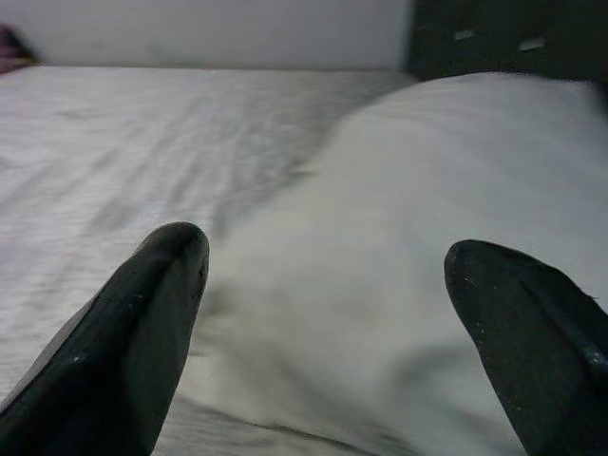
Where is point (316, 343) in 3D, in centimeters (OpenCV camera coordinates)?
(0.6, 6.5, 21.1)

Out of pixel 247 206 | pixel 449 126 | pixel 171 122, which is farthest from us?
pixel 171 122

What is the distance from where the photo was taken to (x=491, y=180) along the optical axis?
0.778 ft

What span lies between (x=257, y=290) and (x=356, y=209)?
3.13 inches

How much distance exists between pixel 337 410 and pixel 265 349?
0.182ft

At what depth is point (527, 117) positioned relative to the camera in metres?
0.316

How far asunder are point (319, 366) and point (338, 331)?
0.078 feet

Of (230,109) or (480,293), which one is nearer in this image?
(480,293)

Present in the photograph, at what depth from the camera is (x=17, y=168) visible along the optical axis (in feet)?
1.955

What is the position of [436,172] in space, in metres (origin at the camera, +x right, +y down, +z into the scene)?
(0.085, -0.035, 0.250)

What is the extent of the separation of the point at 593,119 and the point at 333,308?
28.8 cm

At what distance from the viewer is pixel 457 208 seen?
0.222 metres

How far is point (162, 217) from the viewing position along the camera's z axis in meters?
0.486

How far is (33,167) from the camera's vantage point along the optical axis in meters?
0.601

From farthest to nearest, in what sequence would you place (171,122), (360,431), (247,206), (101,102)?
(101,102) > (171,122) > (247,206) > (360,431)

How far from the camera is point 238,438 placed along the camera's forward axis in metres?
0.249

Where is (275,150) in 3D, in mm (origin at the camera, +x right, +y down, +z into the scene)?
(-56, -136, 697)

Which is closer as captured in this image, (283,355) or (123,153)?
(283,355)

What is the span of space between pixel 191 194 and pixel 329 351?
392mm

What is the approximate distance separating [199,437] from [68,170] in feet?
1.664

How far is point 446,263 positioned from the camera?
0.350 feet

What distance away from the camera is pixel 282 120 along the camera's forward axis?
2.794 feet
